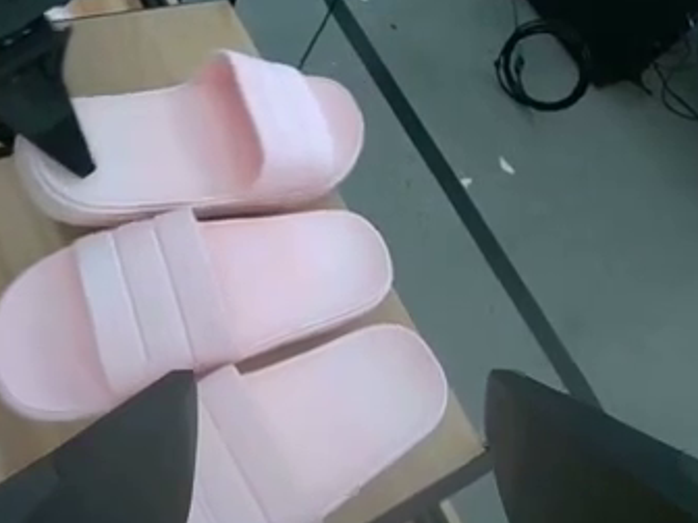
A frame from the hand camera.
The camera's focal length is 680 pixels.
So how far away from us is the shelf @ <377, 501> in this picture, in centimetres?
36.7 cm
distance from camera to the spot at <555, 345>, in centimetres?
184.7 cm
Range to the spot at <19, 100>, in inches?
13.2 in
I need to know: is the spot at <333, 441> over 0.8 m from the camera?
no
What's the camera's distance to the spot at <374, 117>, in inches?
77.8 in
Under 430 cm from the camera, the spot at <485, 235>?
yes
